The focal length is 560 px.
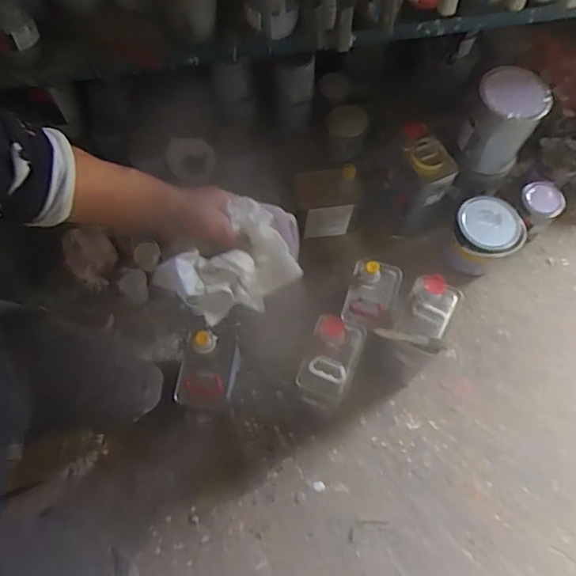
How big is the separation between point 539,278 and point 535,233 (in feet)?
0.415

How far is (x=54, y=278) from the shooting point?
142.5 cm

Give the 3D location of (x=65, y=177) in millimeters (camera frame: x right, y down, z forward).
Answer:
(-201, -99, 503)

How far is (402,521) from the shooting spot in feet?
4.070

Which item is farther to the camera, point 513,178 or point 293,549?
point 513,178

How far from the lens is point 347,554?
1.221 m

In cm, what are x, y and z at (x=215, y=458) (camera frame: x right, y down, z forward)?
(-16.6, 39.1, 127.9)

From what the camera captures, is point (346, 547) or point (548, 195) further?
point (548, 195)

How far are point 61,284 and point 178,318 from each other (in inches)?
12.67

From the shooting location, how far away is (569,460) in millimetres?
1308

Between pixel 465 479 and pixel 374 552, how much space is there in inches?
10.45

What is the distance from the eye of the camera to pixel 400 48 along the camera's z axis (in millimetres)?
1475

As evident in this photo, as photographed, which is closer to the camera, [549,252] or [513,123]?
[513,123]

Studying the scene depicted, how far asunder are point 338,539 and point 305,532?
0.075 m

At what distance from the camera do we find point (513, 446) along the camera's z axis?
131.1cm

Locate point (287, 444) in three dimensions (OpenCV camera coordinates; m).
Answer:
(-0.001, 0.363, 1.295)

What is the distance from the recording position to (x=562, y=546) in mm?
1227

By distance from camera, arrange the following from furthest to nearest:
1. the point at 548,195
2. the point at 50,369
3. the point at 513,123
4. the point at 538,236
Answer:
the point at 538,236
the point at 548,195
the point at 513,123
the point at 50,369

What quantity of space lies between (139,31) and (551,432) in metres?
1.276

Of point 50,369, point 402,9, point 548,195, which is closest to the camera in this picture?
point 50,369

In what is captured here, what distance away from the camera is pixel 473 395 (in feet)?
4.507

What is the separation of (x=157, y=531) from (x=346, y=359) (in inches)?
22.17

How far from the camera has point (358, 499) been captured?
4.121ft
